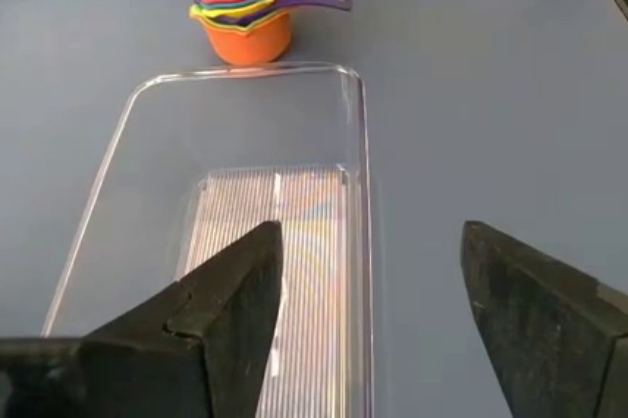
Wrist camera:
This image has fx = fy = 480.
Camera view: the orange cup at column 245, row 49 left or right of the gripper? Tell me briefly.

Left, I think.

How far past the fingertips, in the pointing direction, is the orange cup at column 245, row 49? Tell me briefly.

I'd say 34.2 centimeters.

